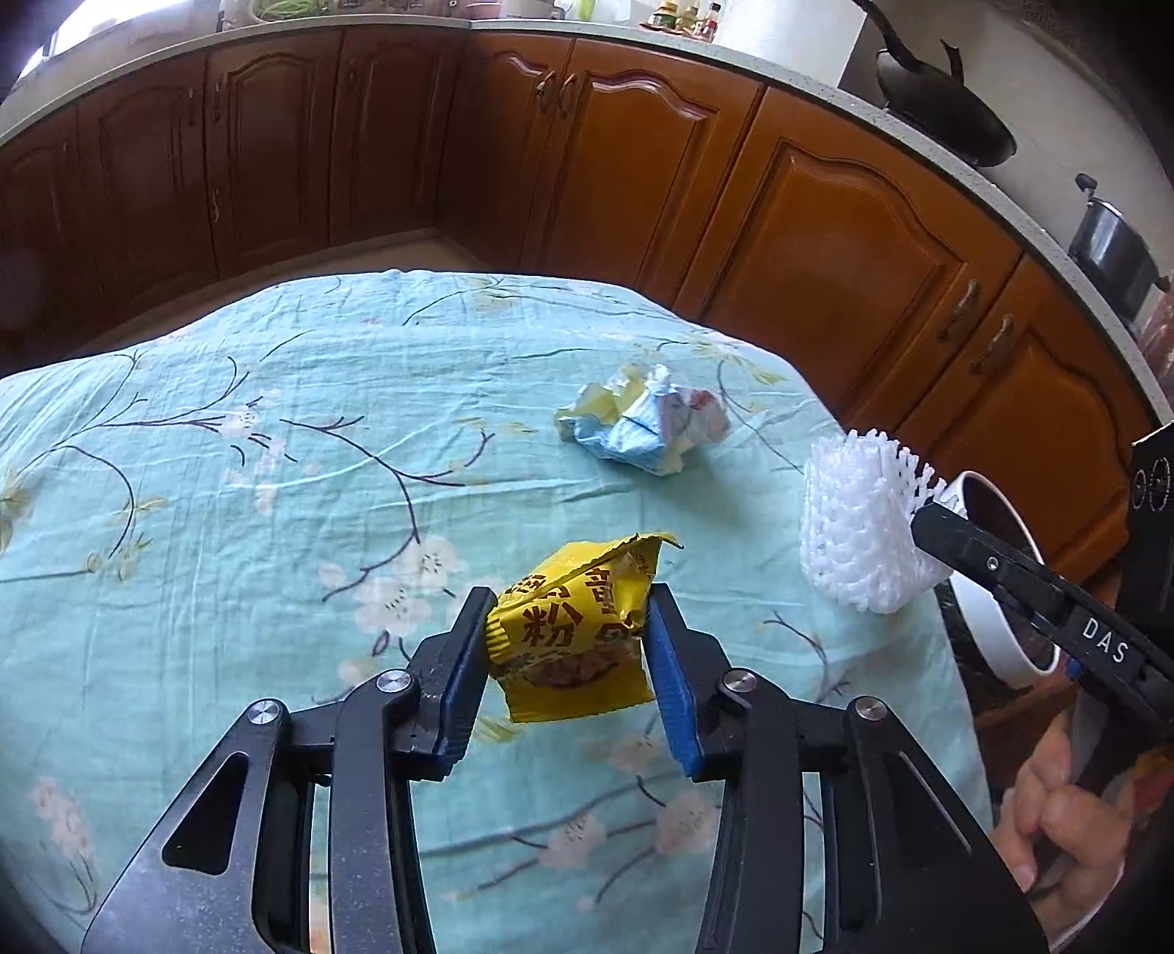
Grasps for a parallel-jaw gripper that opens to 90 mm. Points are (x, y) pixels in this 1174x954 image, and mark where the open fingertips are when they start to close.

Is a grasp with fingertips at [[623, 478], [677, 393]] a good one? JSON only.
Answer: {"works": true}

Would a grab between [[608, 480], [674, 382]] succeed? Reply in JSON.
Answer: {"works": true}

